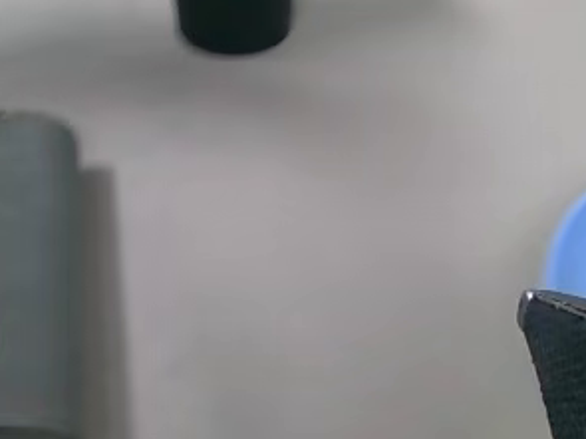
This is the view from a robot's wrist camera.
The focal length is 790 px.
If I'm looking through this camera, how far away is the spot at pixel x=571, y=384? 9.2cm
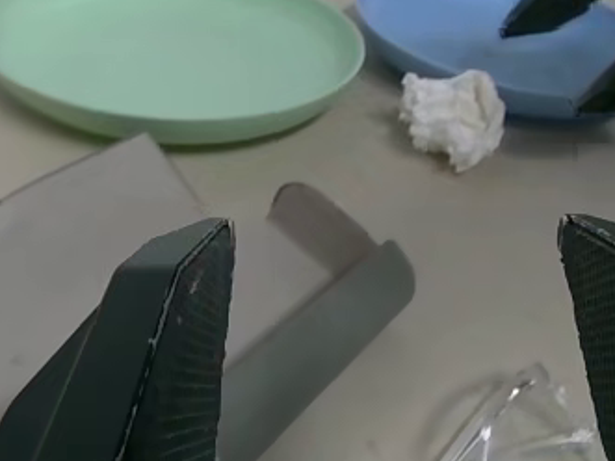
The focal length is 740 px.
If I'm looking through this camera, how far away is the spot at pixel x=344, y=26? 39.2cm
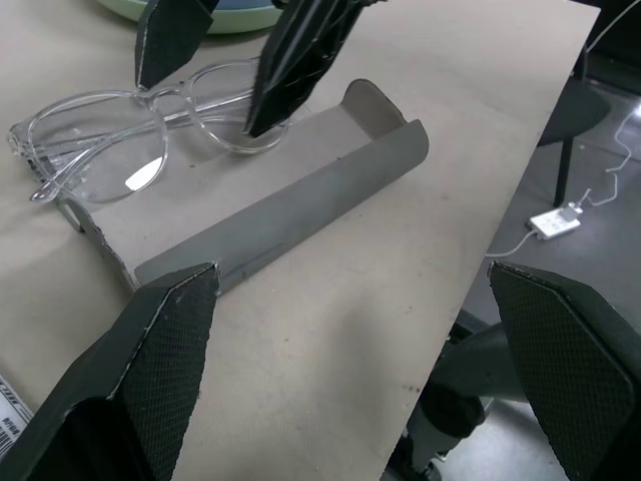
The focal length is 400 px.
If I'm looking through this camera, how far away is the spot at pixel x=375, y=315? 15.8cm
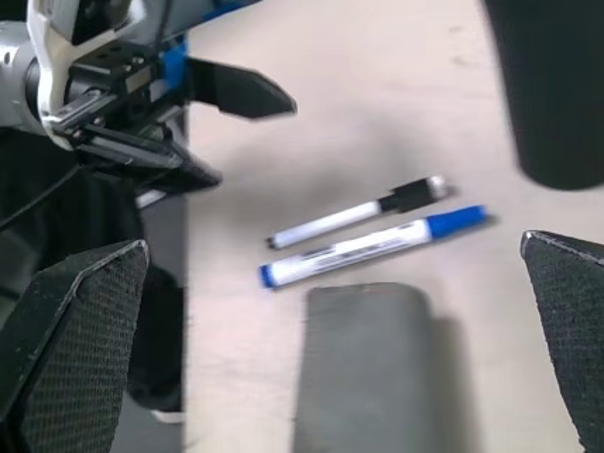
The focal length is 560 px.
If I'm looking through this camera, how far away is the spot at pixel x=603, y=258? 8.0cm
